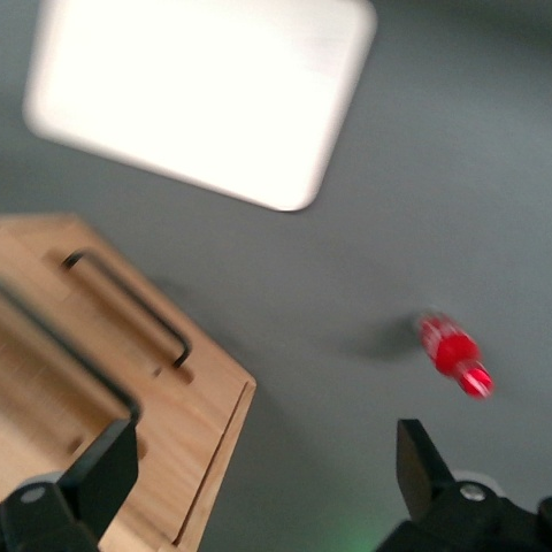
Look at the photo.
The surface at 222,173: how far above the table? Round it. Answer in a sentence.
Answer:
It's 0.00 meters up.
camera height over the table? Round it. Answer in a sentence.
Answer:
The camera is at 0.59 meters.
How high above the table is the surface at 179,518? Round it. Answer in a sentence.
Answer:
Its height is 0.30 meters.
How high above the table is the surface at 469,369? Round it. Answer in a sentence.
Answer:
It's 0.15 meters up.
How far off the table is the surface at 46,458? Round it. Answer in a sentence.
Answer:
Its height is 0.33 meters.
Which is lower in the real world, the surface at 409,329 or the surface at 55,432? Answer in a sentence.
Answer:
The surface at 409,329 is lower.
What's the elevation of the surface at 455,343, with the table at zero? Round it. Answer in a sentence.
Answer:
Its height is 0.10 meters.
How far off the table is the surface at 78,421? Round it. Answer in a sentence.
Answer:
It's 0.29 meters up.
